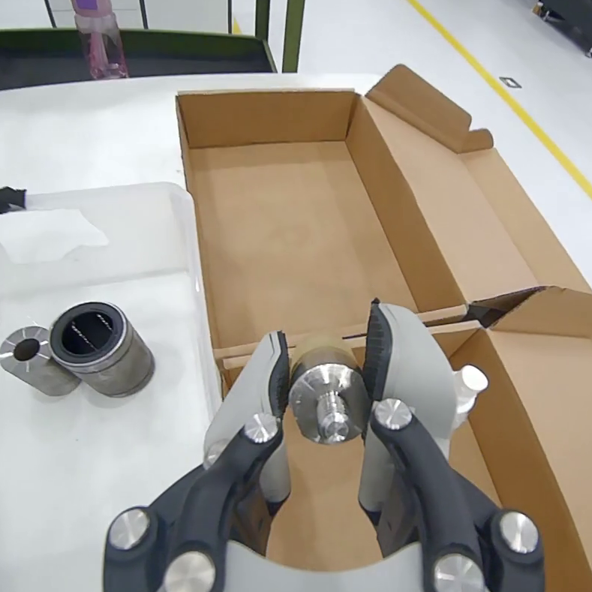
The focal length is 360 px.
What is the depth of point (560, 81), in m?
2.263
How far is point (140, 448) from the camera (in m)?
0.282
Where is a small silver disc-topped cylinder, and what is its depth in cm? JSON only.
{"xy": [31, 362], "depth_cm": 24.8}
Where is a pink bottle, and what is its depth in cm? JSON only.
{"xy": [94, 25], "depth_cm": 62.2}
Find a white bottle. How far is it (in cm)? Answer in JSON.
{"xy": [469, 384], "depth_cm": 19.0}
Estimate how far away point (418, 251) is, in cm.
36.5
